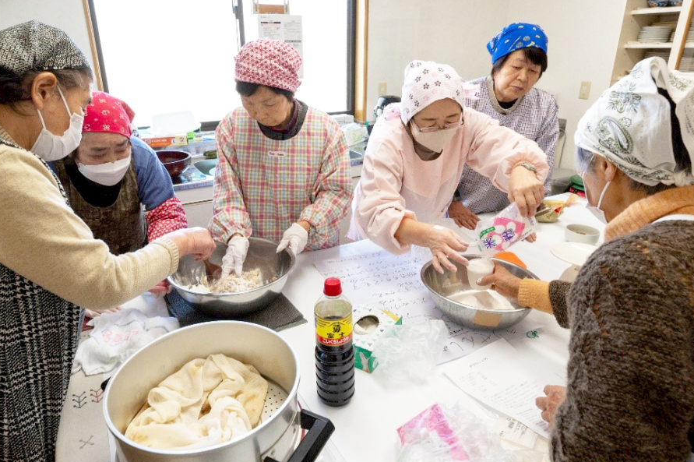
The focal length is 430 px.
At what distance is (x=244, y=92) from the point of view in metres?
1.42

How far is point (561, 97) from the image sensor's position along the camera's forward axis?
387cm

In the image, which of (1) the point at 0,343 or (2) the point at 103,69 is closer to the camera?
(1) the point at 0,343

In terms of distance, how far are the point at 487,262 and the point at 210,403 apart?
0.86 m

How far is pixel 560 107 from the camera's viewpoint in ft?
12.7

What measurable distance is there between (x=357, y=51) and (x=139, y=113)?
185 cm

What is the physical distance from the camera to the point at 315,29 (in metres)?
3.54

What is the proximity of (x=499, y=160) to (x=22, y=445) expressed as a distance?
59.0 inches

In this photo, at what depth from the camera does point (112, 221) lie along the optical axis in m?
1.49

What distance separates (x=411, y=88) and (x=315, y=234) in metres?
0.60

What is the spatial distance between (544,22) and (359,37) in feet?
5.62

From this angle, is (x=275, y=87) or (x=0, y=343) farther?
(x=275, y=87)

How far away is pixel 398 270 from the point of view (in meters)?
1.45

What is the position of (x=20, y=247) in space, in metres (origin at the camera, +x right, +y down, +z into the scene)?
(-0.54, 0.03, 0.70)

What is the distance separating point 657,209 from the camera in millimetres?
772

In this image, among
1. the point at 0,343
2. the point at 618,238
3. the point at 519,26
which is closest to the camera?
the point at 618,238

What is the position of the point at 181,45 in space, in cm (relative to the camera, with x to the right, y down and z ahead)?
(-125, -141, 315)

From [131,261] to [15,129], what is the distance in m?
0.35

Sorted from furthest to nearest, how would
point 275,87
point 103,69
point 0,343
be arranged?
point 103,69
point 275,87
point 0,343

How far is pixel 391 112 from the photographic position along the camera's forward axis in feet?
5.40

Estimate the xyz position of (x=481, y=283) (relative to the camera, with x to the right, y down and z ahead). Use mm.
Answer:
(381, 148, 1252)

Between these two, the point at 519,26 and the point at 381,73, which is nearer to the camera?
the point at 519,26

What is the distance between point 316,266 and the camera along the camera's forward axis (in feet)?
4.88
